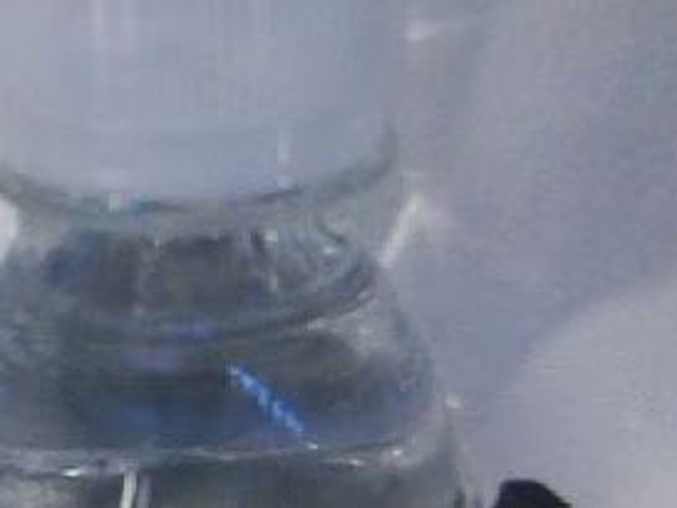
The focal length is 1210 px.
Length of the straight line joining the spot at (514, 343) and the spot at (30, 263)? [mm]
I get 53 mm.
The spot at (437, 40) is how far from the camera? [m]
It's about 0.118 m away.
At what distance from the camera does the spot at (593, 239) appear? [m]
It's about 0.129 m away.
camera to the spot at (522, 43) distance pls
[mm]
119 mm, roughly.
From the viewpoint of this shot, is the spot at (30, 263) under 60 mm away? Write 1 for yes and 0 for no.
0
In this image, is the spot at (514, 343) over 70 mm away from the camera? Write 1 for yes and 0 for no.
1
